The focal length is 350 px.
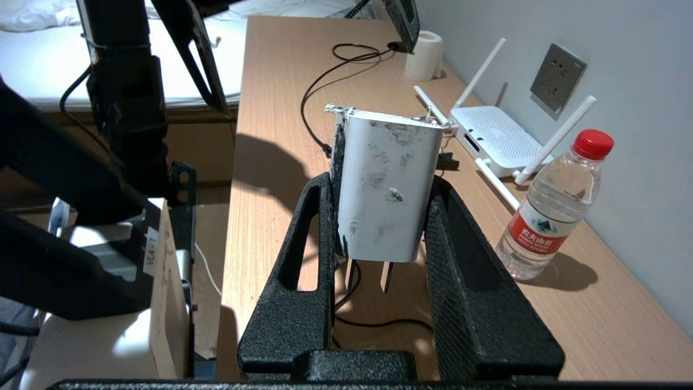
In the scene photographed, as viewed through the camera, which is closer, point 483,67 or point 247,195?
point 247,195

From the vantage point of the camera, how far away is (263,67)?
910mm

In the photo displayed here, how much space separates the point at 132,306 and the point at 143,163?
1.217ft

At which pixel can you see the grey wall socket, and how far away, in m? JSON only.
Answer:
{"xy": [558, 78], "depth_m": 0.644}

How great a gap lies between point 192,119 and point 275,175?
3.157 ft

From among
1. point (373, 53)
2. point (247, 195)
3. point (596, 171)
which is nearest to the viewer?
point (596, 171)

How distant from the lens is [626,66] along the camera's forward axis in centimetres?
51.6

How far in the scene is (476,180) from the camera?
0.611 meters

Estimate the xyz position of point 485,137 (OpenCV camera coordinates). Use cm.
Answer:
(26.5, -11.3, 67.0)

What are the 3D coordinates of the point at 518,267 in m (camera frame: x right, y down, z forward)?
(0.221, 0.093, 0.448)

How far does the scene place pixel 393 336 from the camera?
387 millimetres

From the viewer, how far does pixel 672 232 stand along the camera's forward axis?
0.474m

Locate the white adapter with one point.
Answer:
(387, 157)

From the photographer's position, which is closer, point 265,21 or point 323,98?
point 323,98

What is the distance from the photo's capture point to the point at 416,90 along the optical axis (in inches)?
33.96

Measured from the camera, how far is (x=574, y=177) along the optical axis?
37.0cm

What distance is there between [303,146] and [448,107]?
1.203 feet

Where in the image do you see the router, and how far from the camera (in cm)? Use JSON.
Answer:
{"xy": [493, 135], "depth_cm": 67.7}

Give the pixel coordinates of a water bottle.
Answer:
[551,210]

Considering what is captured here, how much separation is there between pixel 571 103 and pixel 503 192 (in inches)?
8.91

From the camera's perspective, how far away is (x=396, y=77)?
91.2cm
